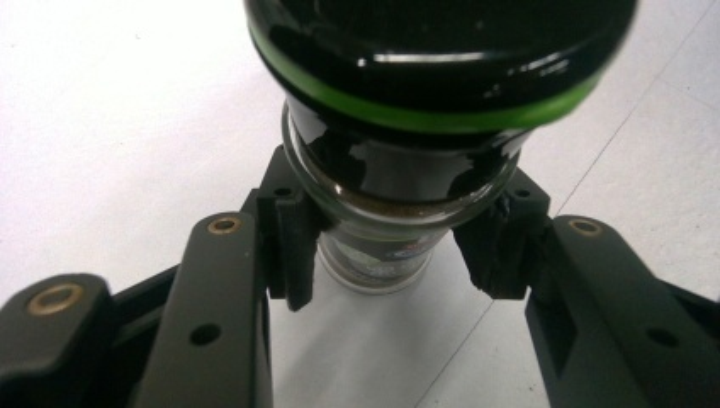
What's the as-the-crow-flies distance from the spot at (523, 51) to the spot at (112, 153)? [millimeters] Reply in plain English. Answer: The segment joining the spot at (523, 51) and the spot at (112, 153) has a length of 164 mm.
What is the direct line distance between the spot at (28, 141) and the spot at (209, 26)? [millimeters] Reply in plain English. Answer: The segment joining the spot at (28, 141) and the spot at (209, 26) has a length of 91 mm.
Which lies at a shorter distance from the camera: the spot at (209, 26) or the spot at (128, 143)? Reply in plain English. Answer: Between the spot at (209, 26) and the spot at (128, 143), the one more in the foreground is the spot at (128, 143).
